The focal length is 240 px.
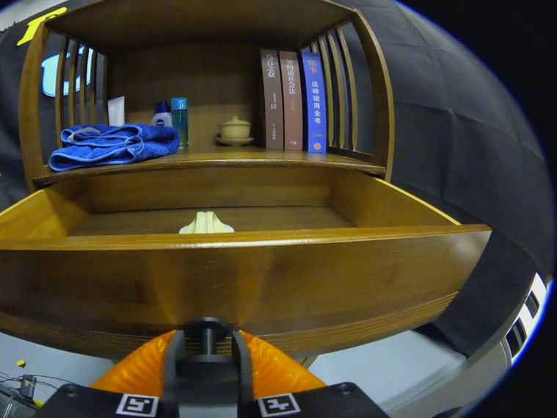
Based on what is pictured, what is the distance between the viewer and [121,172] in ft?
0.844

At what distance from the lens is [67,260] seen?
0.294 feet

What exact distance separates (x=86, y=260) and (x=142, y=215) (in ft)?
0.957

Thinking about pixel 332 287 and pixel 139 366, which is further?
pixel 332 287

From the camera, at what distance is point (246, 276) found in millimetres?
121

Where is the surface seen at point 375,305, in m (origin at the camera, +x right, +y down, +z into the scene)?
(0.080, 0.079, 0.160)

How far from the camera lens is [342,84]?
42.0 centimetres

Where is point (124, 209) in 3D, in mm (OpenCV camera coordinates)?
(-271, -7, 366)

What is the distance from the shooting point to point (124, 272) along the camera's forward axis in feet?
0.333

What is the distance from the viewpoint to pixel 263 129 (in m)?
0.484

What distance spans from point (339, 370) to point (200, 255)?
0.797 metres

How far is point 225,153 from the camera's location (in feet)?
1.168

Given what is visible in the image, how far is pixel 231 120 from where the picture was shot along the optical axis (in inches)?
20.62

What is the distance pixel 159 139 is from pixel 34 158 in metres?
0.210

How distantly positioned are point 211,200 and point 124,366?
0.351m

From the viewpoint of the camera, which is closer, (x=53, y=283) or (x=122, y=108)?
(x=53, y=283)

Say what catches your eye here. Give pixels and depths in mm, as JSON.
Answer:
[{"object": "lidded cup", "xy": [235, 129], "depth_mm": 501}, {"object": "blue towel", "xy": [111, 146], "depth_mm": 268}, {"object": "drawer", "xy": [213, 273], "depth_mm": 115}, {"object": "countertop", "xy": [242, 160], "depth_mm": 287}, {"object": "dark knob", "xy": [206, 330], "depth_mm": 120}]
